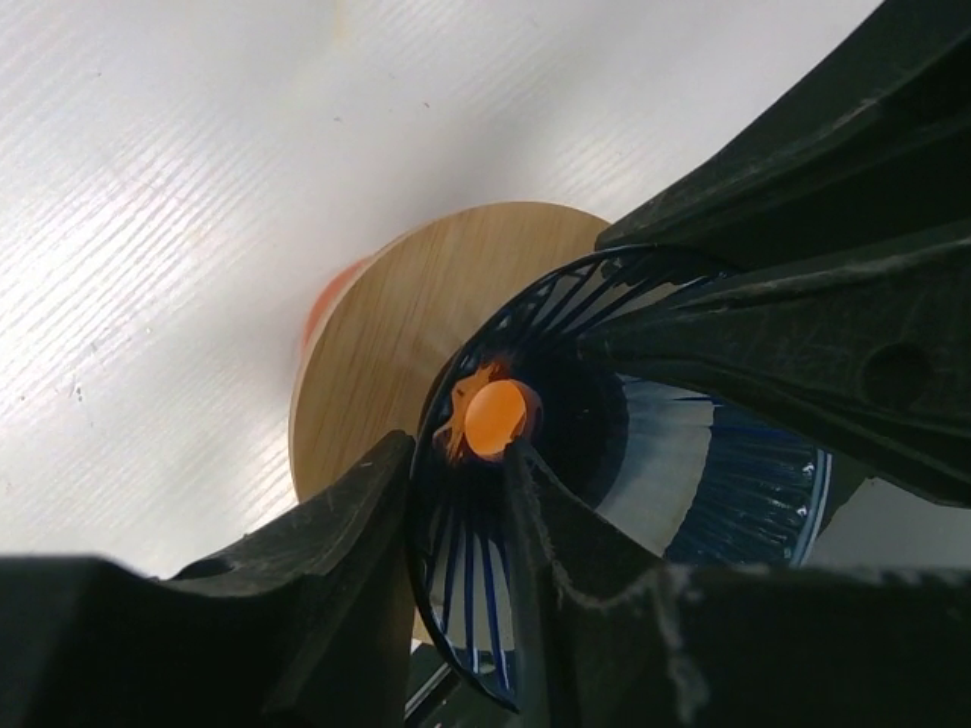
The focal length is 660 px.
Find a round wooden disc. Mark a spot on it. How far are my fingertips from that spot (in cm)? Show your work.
Where the fingertips would meet: at (461, 444), depth ≈ 14.9 cm
Round wooden disc: at (452, 269), depth ≈ 15.9 cm
Forward = object depth − fingertip depth = 15.9 − 14.9 = 1.0 cm
Right of the fingertips ≈ -0.2 cm
Down from the fingertips ≈ -4.1 cm
Straight-line distance = √(forward² + right² + down²) = √(1.0² + (-0.2)² + (-4.1)²) = 4.2 cm
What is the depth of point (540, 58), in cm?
30.8
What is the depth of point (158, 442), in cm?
27.2
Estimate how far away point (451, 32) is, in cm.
29.1
